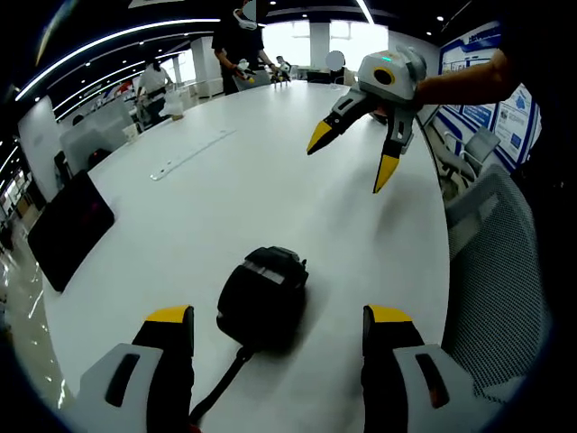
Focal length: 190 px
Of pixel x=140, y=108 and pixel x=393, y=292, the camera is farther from pixel x=140, y=108.
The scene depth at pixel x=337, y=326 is 17.7cm.
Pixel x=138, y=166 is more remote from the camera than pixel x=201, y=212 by 15.2cm.
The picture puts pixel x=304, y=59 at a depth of 388.4cm.
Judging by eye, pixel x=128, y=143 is 65.4cm from the camera.
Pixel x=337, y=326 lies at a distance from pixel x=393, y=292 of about 8.3cm.
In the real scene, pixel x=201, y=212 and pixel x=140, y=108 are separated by 299.1cm, point to point.
